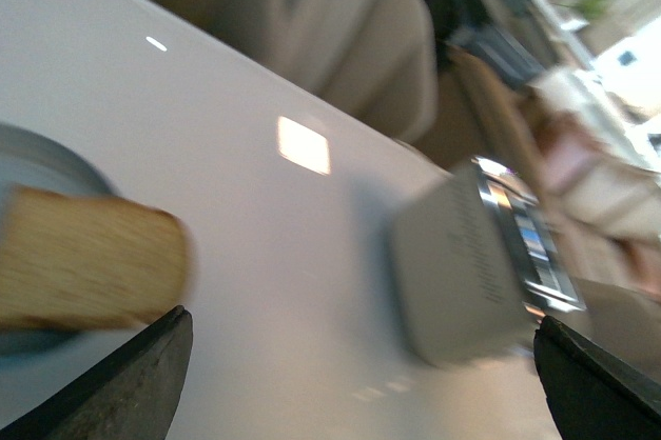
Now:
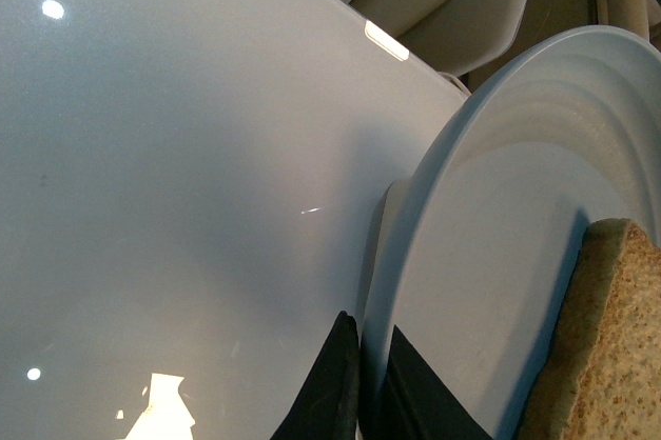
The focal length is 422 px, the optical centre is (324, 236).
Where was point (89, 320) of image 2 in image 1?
[206, 336]
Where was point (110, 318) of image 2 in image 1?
[221, 333]
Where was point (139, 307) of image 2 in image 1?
[240, 324]
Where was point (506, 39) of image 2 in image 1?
[422, 116]
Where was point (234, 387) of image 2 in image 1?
[326, 386]
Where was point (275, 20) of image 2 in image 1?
[272, 114]
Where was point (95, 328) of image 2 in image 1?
[212, 342]
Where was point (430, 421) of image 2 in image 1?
on the gripper
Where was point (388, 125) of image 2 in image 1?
[367, 178]
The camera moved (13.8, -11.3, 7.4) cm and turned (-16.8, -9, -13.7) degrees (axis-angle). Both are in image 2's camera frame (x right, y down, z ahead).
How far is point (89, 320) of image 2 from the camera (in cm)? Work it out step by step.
Same point in image 1: (206, 336)
Lens distortion: small
Without the rotation = (206, 336) rotated by (16.8, 9, 13.7) degrees = (271, 189)
Shift in x = 271 − 89 = 182 px
Pixels from centre = 271 − 324 = -53 px
Depth = (focal length × move right − pixels from centre × move ahead) ÷ shift = (422 × 13.8 − (-53) × 7.4) ÷ 182 = (5823.6 − (-392.2)) ÷ 182 = 6215.8 ÷ 182 = 34.2 cm
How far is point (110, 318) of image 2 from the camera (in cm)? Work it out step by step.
Same point in image 1: (221, 333)
Lens distortion: small
Without the rotation = (221, 333) rotated by (16.8, 9, 13.7) degrees = (286, 189)
Shift in x = 286 − 110 = 176 px
Pixels from centre = 286 − 324 = -38 px
Depth = (focal length × move right − pixels from centre × move ahead) ÷ shift = (422 × 13.8 − (-38) × 7.4) ÷ 176 = (5823.6 − (-281.2)) ÷ 176 = 6104.8 ÷ 176 = 34.7 cm
